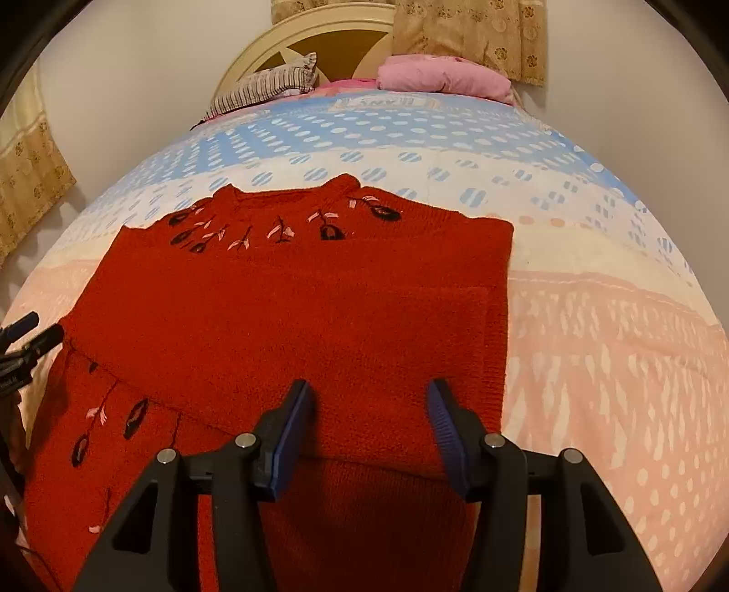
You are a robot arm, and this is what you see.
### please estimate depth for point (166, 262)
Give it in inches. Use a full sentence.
Along the camera's viewing axis, point (166, 262) is 7.8 inches out.

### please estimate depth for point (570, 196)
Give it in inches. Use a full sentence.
Along the camera's viewing axis, point (570, 196) is 10.0 inches out.

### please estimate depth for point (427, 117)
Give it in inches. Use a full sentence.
Along the camera's viewing axis, point (427, 117) is 19.3 inches out.

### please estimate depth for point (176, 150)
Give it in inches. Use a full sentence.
Along the camera's viewing axis, point (176, 150) is 26.6 inches out.

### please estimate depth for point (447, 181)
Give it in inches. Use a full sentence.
Along the camera's viewing axis, point (447, 181) is 10.5 inches out.

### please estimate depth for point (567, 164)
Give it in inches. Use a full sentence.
Along the camera's viewing axis, point (567, 164) is 13.3 inches out.

